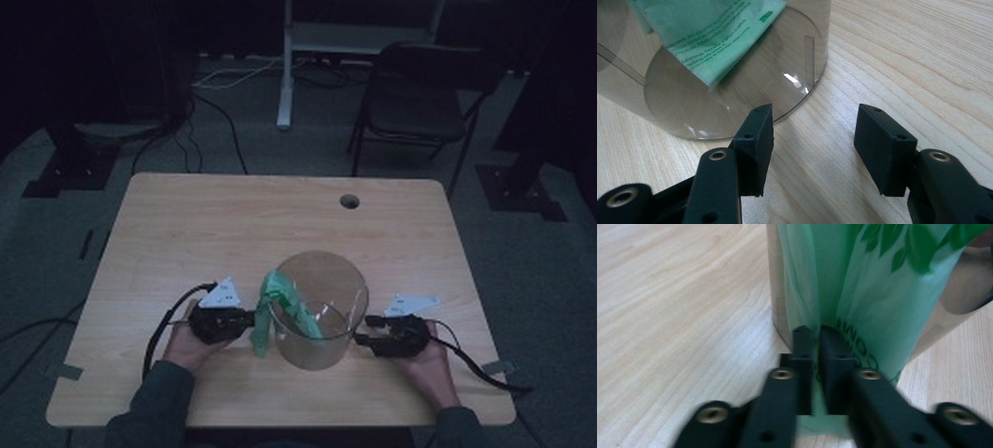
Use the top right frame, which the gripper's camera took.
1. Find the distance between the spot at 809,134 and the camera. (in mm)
116mm or so.
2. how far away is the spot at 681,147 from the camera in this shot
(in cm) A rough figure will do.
Somewhere near 12cm.
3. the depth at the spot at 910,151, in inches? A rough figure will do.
3in, roughly.
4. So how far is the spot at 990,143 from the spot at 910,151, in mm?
Close to 68mm.
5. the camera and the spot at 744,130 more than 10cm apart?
No
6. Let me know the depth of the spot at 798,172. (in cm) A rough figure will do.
Estimated at 11cm.
